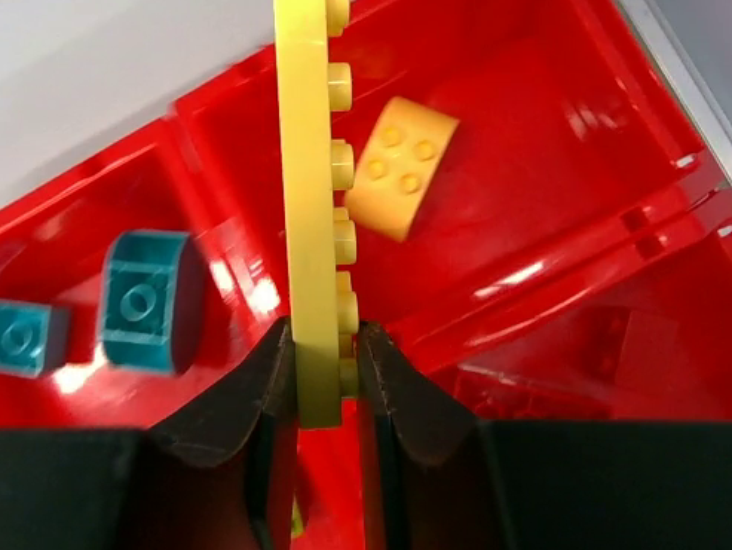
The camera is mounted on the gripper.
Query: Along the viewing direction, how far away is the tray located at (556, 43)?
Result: Roughly 10 in from the viewpoint.
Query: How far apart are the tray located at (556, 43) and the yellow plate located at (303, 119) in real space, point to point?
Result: The distance is about 7 in.
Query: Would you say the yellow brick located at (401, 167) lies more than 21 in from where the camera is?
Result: no
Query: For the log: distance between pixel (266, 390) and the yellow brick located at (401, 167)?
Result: roughly 7 in
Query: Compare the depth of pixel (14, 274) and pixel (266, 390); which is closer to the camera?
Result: Closer: pixel (266, 390)
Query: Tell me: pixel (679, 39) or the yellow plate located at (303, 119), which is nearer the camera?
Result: It looks like the yellow plate located at (303, 119) is nearer.
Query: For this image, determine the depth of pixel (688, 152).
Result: About 9 in.
